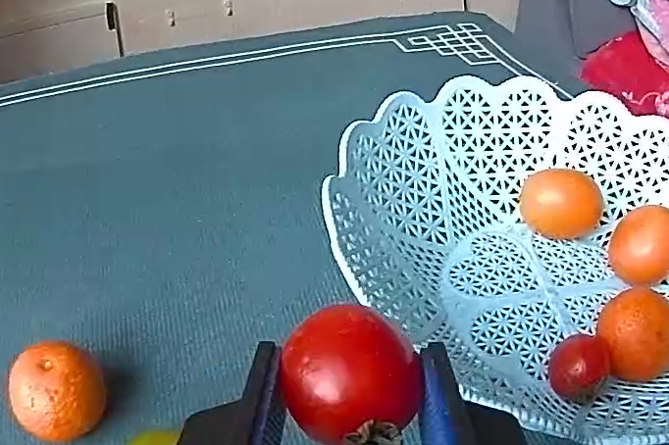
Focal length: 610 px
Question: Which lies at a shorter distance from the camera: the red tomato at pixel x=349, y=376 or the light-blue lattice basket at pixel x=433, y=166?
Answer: the red tomato

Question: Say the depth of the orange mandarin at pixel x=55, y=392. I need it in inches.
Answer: 8 in

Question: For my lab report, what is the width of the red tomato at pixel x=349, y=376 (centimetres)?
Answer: 3 cm

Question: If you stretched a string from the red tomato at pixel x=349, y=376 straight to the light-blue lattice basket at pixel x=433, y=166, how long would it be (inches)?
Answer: 9 in

